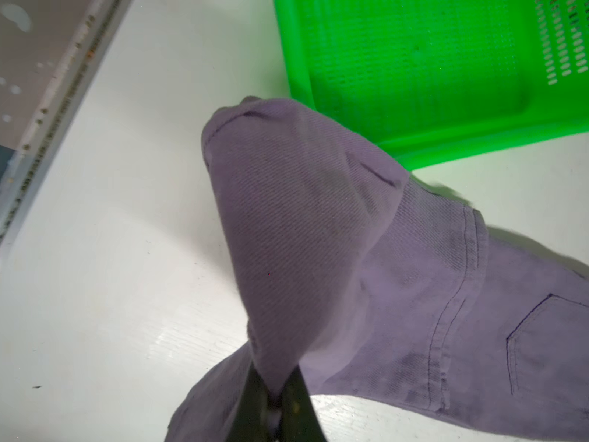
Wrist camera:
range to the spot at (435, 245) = 0.25 m
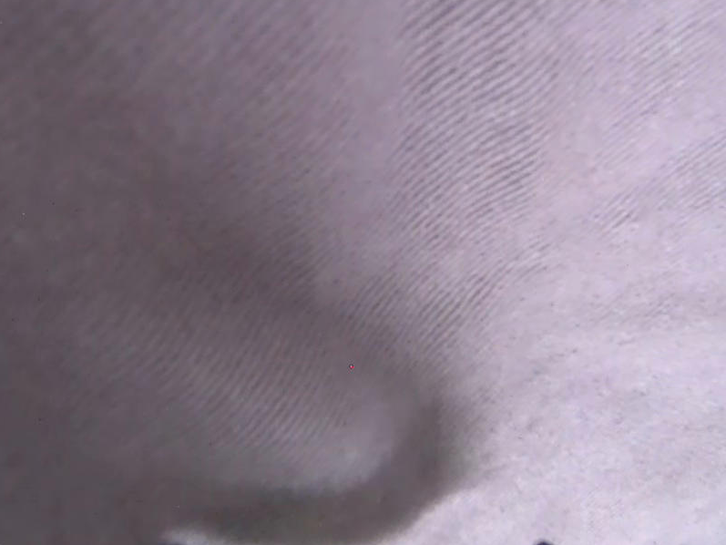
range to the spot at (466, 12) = 0.07 m
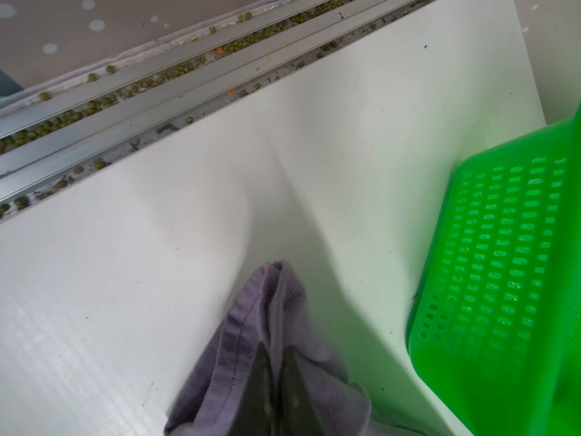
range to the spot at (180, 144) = 0.14 m
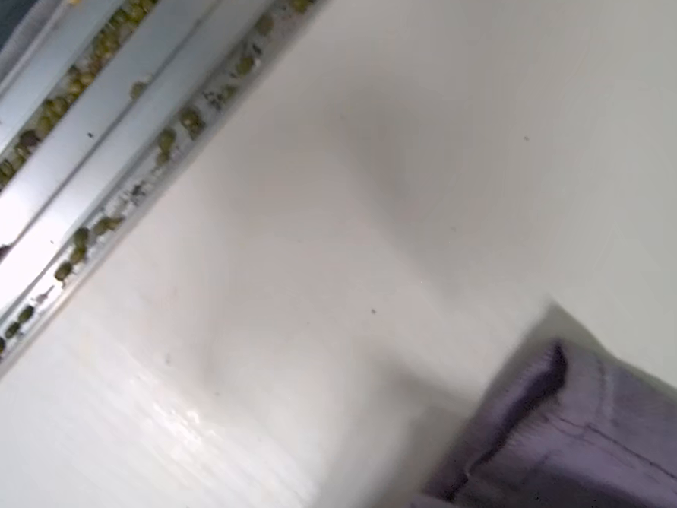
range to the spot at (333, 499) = 0.15 m
